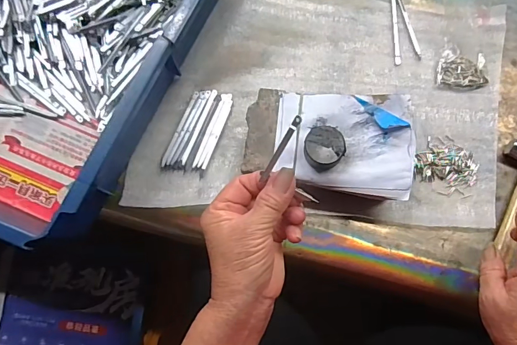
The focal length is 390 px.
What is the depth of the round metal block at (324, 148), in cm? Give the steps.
Opposite edges: (324, 124), (324, 171)
Physical size ≈ 4.5 cm
Apparent size = 171 - 124 = 47 px
Distance from the camera = focal length * physical size / apparent size = 390 * 4.5 / 47 = 37.3 cm
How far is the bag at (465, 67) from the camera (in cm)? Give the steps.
Opposite edges: (435, 71), (486, 71)
Physical size ≈ 5.8 cm
Apparent size = 486 - 435 = 51 px
Distance from the camera = focal length * physical size / apparent size = 390 * 5.8 / 51 = 44.4 cm
